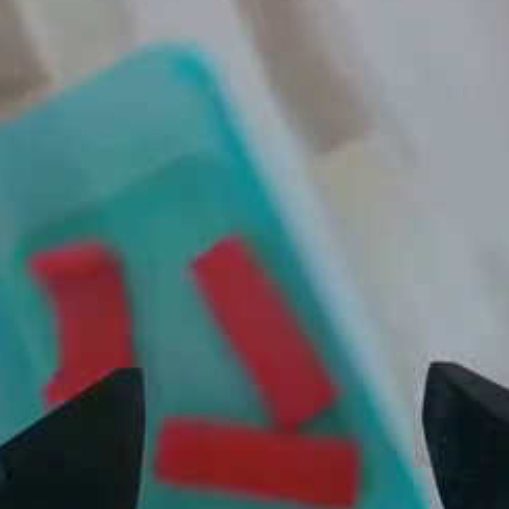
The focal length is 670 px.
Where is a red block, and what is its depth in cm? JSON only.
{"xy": [281, 466], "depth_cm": 24.1}
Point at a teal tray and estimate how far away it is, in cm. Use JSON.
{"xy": [119, 169], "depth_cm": 28.6}
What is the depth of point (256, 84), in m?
0.29
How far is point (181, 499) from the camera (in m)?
0.26
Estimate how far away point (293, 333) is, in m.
0.25
